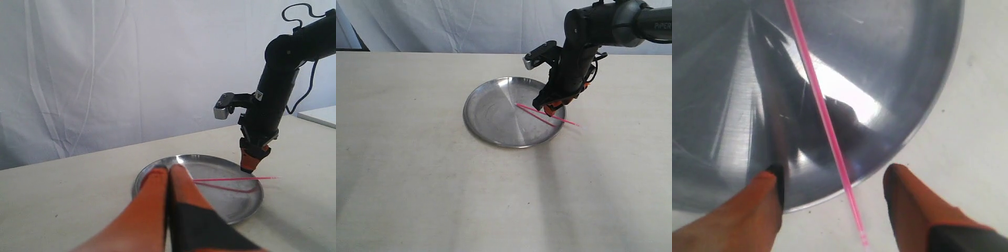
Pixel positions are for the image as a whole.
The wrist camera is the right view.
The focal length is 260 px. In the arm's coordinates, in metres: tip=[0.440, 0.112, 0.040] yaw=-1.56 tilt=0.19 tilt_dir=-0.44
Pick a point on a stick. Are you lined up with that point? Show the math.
Stick: at (819, 100)
Where the gripper would land: (830, 148)
Offset right in the picture ≈ -0.008 m
Offset up in the picture ≈ 0.031 m
Picture right, in the arm's axes = (cos(yaw), sin(yaw)) = (cos(-1.56), sin(-1.56)) = (0.011, -1.000)
Picture up, in the arm's axes = (-sin(yaw), cos(yaw)) = (1.000, 0.011)
Move = offset right × picture right + offset up × picture up = -0.008 × (0.011, -1.000) + 0.031 × (1.000, 0.011) = (0.031, 0.008) m
New position = tip + move = (0.440, 0.112) + (0.031, 0.008) = (0.471, 0.120) m
Distance to move = √(0.031² + 0.008²) = 0.032 m
Lined up (within 0.02 m)? 0.032 ≥ 0.02, so no
